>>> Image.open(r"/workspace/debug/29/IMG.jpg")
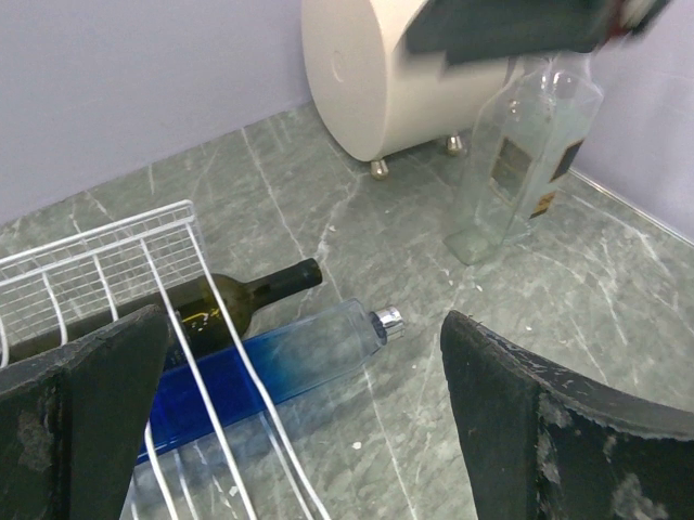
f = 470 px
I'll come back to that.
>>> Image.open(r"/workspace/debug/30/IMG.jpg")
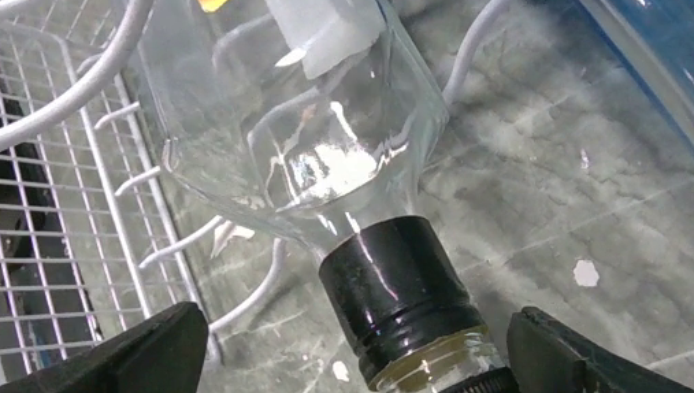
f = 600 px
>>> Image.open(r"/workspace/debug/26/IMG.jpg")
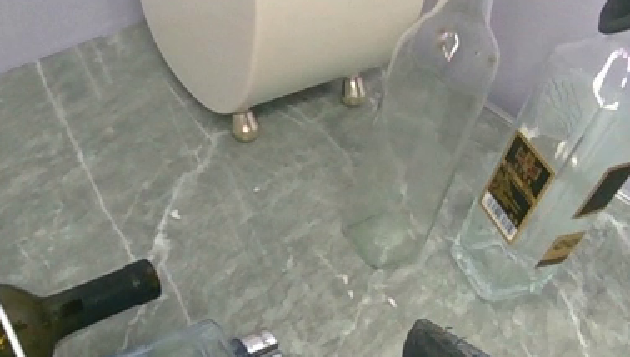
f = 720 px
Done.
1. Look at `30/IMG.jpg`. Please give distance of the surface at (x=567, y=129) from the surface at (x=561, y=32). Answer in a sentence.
distance from the surface at (x=567, y=129) to the surface at (x=561, y=32) is roughly 0.028 m
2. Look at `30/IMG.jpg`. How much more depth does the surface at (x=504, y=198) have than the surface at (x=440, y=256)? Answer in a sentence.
The difference in camera distance, the surface at (x=504, y=198) minus the surface at (x=440, y=256), is 0.045 m.
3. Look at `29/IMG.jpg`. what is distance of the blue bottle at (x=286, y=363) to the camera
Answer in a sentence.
The blue bottle at (x=286, y=363) is at a depth of 0.389 m.
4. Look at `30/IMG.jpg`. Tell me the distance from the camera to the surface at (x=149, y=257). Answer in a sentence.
The z-distance from the camera to the surface at (x=149, y=257) is 0.258 m.
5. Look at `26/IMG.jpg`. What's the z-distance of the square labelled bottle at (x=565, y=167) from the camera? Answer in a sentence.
The estimated depth of the square labelled bottle at (x=565, y=167) from the camera is 0.471 m.
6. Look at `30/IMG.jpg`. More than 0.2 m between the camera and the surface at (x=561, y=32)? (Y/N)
N
